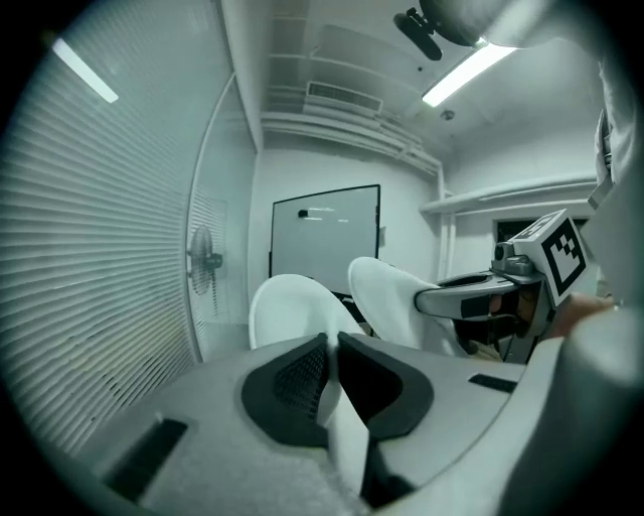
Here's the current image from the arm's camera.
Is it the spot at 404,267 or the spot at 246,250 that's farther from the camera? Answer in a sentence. The spot at 404,267 is further away.
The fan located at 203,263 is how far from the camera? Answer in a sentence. The camera is 0.74 metres from the fan located at 203,263.
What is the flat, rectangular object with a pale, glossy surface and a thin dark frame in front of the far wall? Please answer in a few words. A whiteboard
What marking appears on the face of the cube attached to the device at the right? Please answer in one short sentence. It bears a black square marker with a blocky white pattern inside it.
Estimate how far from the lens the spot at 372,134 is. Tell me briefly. Maybe 1.64 metres.
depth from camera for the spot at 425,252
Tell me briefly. Somewhere near 2.45 metres.
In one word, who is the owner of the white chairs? Unknown
